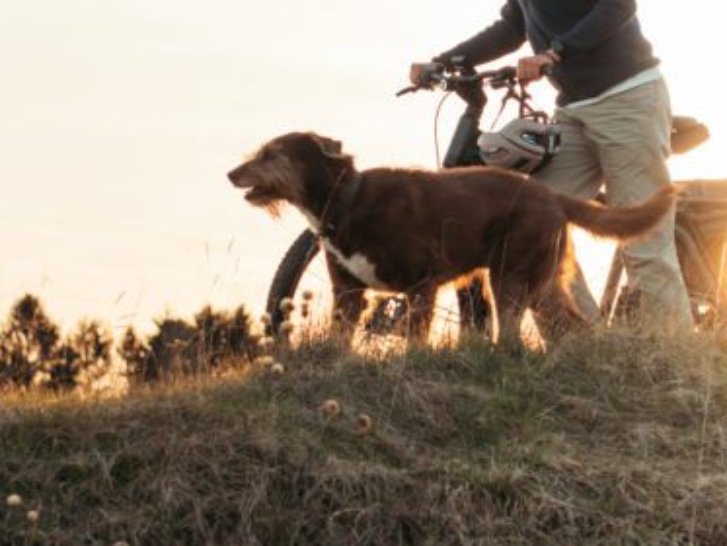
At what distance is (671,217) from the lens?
945 centimetres

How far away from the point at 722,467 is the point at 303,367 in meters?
1.97

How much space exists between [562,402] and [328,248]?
130cm

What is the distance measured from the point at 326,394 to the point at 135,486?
1.13m

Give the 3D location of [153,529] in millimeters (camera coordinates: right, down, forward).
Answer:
(-803, 981, 7468)

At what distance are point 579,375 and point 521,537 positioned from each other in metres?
1.55

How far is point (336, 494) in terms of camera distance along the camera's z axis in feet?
25.0

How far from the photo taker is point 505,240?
29.4 ft

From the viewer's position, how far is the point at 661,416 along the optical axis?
8.66 meters

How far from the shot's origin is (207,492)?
25.1 ft

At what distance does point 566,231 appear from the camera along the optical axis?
9136 millimetres

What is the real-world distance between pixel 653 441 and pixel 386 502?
4.65ft

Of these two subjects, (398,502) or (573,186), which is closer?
(398,502)

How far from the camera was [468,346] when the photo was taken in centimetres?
901

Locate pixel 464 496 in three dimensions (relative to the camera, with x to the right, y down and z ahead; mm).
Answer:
(405, 886, 7641)

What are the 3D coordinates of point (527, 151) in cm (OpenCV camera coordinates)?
(80, -60, 933)

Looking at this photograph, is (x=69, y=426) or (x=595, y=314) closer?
(x=69, y=426)

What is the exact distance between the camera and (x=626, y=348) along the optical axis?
908cm

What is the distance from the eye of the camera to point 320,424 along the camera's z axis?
8197mm

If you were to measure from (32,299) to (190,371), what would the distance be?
379 cm

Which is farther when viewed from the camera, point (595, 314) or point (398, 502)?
point (595, 314)
